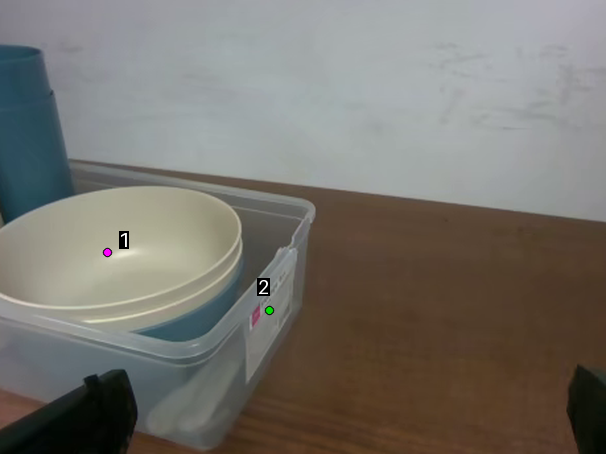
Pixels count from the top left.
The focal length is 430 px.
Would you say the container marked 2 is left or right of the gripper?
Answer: Left.
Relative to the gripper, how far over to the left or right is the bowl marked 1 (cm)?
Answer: Left 20.7 centimeters.
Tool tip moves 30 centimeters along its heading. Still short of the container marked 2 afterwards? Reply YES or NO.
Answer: NO.
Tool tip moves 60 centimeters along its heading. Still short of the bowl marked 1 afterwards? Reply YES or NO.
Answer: NO.
